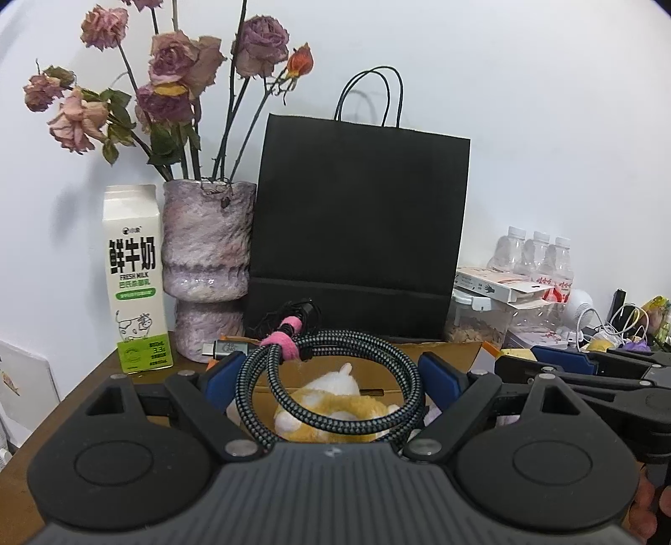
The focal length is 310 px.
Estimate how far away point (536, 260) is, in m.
0.498
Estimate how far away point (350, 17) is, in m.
0.386
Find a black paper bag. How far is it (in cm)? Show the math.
Pixel: (360, 208)
Edges: (253, 223), (459, 245)
Size in pixels = √((459 - 253)² + (245 - 223)²) = 207 px
Physical size ≈ 25.3 cm
Depth = focal length · physical size / size in pixels = 310 · 25.3 / 207 = 37.9 cm
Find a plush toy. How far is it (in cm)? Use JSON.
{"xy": [331, 394], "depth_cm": 25.6}
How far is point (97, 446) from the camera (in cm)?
4.6
